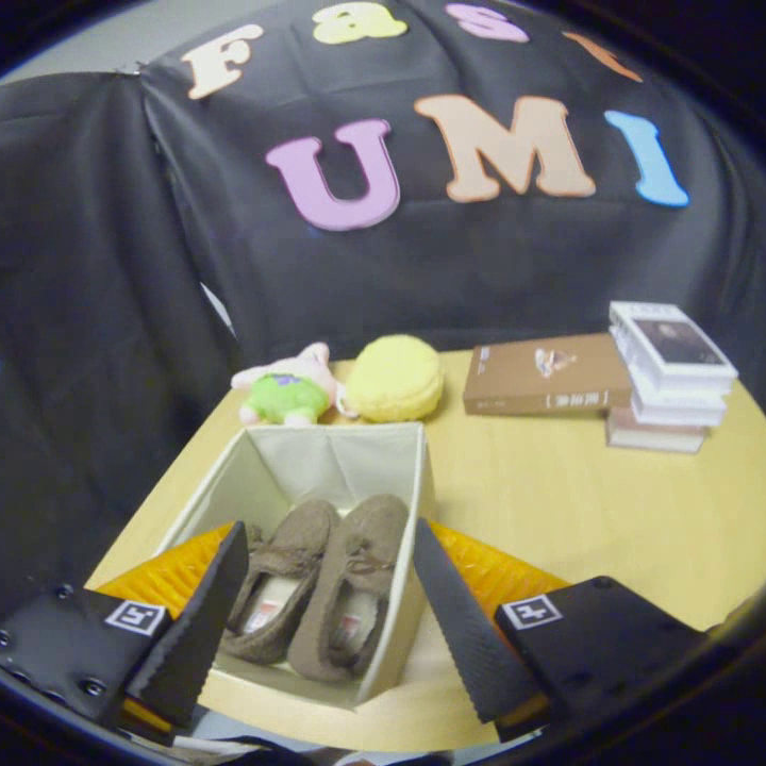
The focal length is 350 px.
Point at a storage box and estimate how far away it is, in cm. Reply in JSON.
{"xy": [283, 464], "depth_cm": 40.7}
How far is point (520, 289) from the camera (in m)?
0.721
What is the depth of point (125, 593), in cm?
7.4
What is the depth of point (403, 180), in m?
0.634
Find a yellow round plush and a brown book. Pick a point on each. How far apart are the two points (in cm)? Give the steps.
Yellow round plush: pixel (393, 384), depth ≈ 52.8 cm
Brown book: pixel (553, 376), depth ≈ 48.1 cm
Offset in the image plane ≈ 26.1 cm
Depth offset = 52.8 − 48.1 = 4.7 cm
Straight-line distance = √(offset in the image plane² + depth offset²) = √(26.1² + 4.7²) = 26.5 cm
